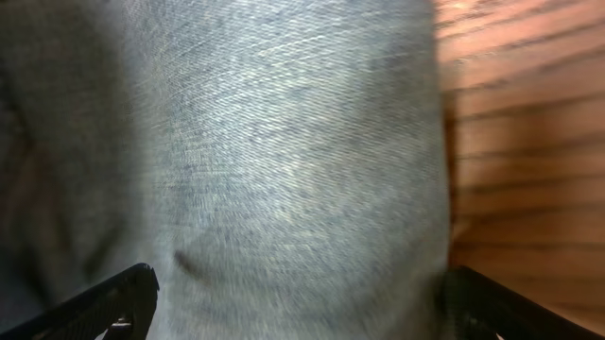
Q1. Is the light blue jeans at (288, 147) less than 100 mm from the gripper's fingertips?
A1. Yes.

